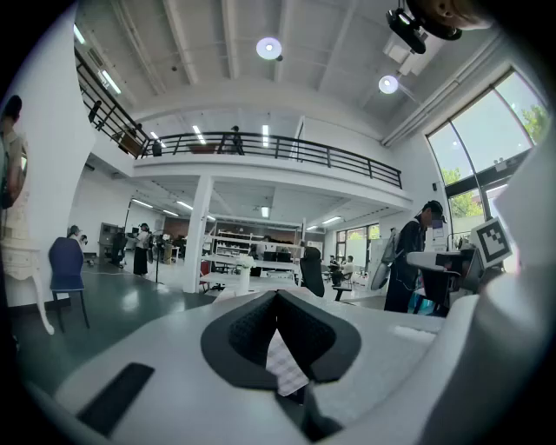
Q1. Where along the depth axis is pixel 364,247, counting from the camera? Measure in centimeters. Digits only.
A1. 473.4

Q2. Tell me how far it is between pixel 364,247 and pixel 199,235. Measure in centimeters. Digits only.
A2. 565.9

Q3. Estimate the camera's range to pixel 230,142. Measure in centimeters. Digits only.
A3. 291.8

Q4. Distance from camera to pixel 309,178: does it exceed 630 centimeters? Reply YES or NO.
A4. NO

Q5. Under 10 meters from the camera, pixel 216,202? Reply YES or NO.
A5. YES

